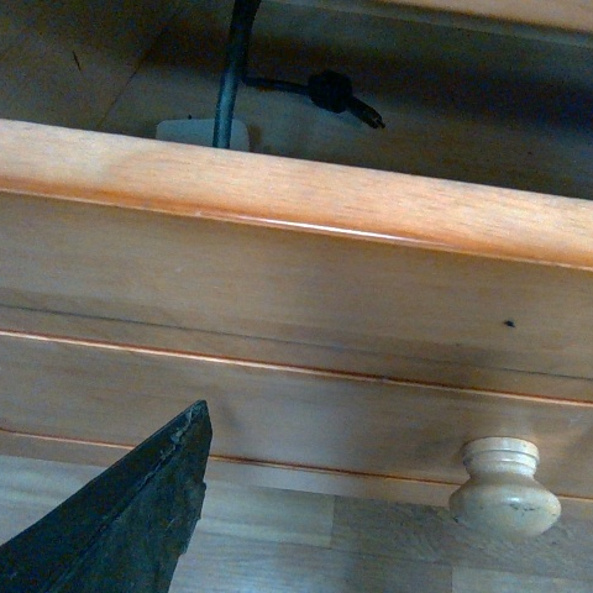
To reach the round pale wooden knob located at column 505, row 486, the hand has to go right.
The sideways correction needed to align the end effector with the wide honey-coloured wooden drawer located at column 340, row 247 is 11 millimetres left.
